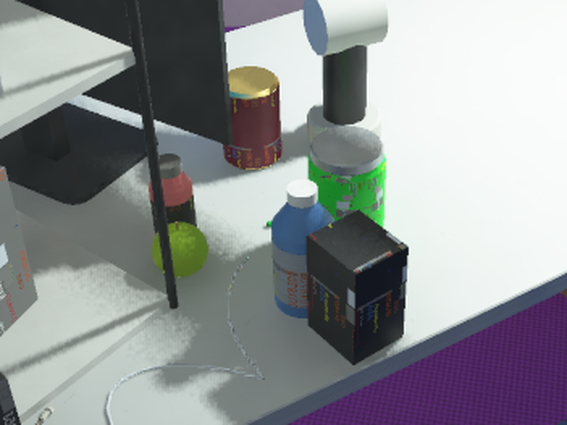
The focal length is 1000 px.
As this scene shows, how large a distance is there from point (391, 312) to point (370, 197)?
144mm

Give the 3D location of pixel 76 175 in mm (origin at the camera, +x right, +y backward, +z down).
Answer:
(-256, -1245, -46)

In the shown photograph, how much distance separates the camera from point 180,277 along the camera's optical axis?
1086 millimetres

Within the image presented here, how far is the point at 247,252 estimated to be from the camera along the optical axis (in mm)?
1130

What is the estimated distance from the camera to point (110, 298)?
1.061 metres

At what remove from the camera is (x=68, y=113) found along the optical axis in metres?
1.360

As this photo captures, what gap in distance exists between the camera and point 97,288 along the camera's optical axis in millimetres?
1075

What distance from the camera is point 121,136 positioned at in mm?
1312

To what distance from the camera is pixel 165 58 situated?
109.7 cm

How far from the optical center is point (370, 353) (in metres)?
0.993

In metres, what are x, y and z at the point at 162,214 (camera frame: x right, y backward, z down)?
(-0.119, -0.984, 0.002)

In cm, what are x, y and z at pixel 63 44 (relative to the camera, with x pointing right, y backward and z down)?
(-19.4, -89.4, -14.8)

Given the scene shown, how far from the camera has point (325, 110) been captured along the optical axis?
1.275 metres
